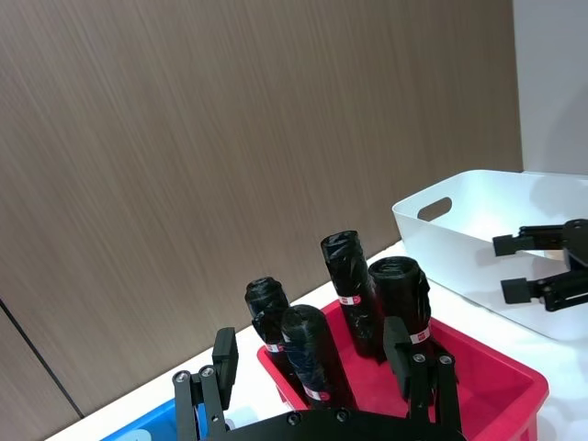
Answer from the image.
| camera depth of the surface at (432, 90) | 695mm |
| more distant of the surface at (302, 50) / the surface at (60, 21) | The surface at (302, 50) |
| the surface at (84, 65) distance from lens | 444mm |
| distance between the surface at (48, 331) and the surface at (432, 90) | 746mm |
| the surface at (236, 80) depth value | 529mm |
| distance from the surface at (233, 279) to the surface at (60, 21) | 412mm |
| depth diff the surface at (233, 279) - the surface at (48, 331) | 106mm |
